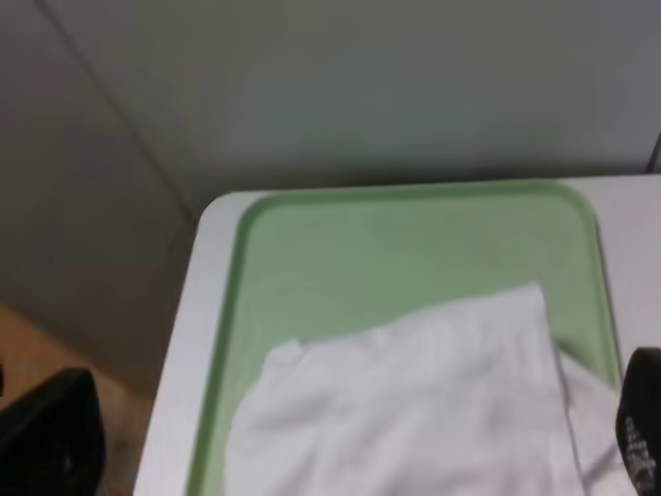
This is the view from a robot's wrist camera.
Along the approach vector, what's the offset from the TCP to the tray located at (391, 243)? Give it in cm. Leave out the unit.

37.4

How far across, left or right, is the tray located at (391, 243) from the jaws? Give it in cm. Leave out the unit. Count right as positive.

4.5

